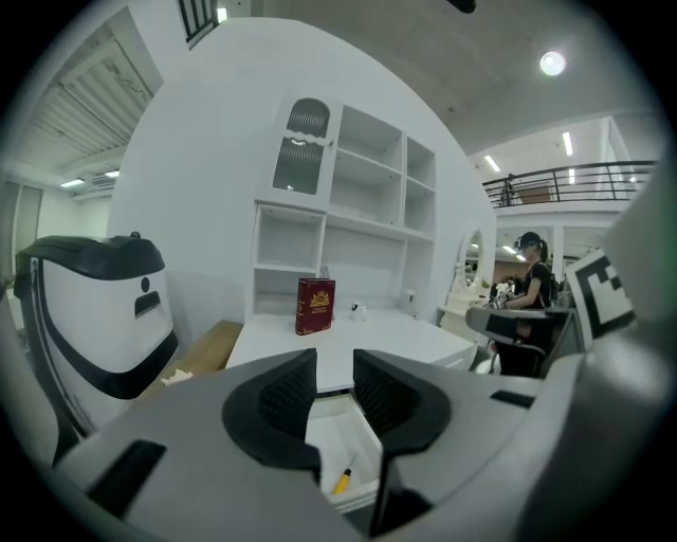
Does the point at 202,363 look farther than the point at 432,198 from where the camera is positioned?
No

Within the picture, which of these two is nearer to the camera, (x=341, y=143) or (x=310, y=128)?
(x=310, y=128)

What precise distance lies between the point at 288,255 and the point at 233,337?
1.646 feet

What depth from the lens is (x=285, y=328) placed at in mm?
636

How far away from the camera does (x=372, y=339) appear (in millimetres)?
646

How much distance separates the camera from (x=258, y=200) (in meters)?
0.562

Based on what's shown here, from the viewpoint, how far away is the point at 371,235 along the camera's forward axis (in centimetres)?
104.0

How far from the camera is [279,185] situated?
1.908 feet

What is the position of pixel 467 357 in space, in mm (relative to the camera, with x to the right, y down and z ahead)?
(646, 431, 604)

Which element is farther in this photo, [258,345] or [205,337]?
[205,337]

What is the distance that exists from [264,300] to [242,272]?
0.196 meters

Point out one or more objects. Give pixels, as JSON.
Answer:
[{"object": "screwdriver", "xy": [342, 480]}]

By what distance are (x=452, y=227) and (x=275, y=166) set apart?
1583 millimetres

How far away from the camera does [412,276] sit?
1.073 meters

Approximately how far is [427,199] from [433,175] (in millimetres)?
179

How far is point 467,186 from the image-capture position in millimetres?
1407

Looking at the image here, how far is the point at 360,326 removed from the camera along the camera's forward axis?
771 millimetres

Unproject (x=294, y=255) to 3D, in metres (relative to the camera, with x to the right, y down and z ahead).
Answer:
(-0.239, -0.084, 0.883)
